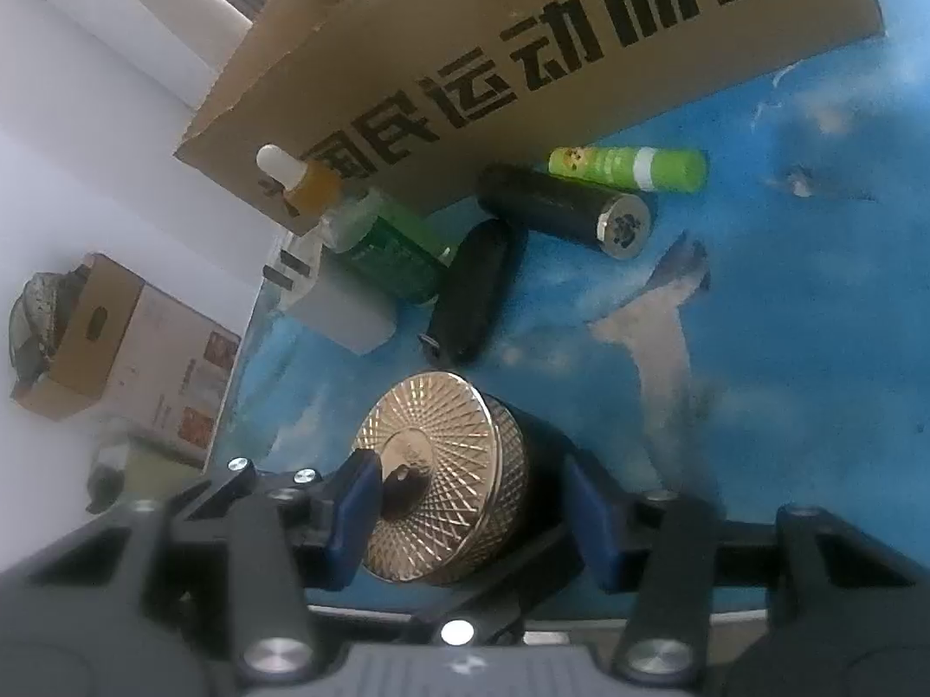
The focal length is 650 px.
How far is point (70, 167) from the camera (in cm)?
100.8
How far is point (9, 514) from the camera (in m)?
1.289
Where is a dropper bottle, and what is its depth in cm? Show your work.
Location: (384, 240)
Edges: (329, 249), (369, 189)
Size in pixels = √((369 − 329)² + (249 − 189)²) = 72 px
Physical size ≈ 3.0 cm
Depth = focal length × physical size / size in pixels = 650 × 3.0 / 72 = 27.1 cm
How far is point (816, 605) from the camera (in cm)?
6.1
